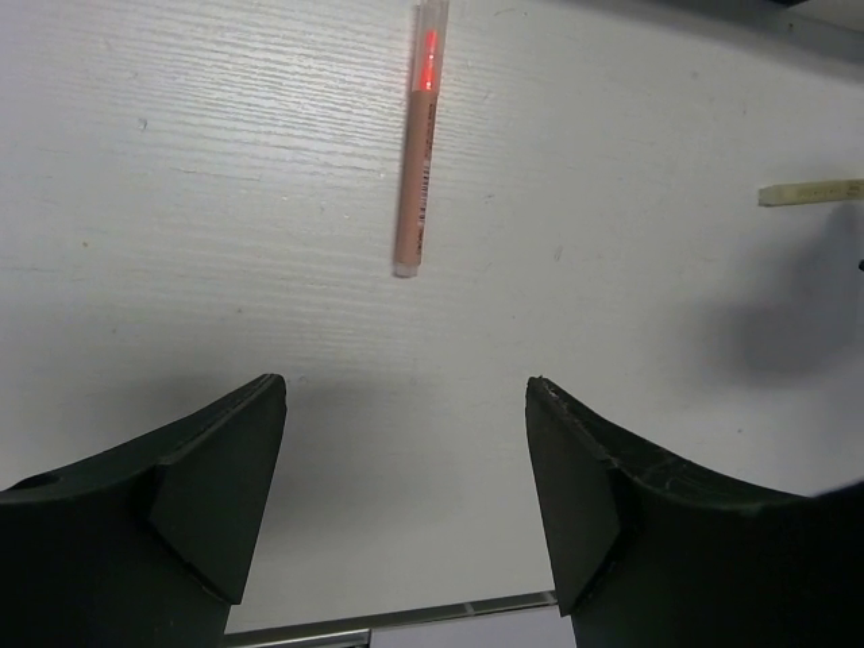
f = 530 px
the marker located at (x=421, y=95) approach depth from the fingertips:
14 centimetres
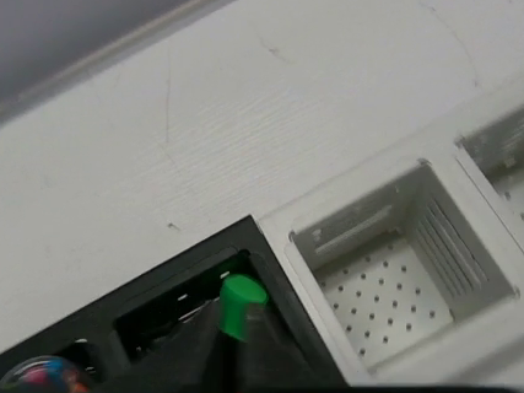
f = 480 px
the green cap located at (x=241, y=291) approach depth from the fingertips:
6 centimetres
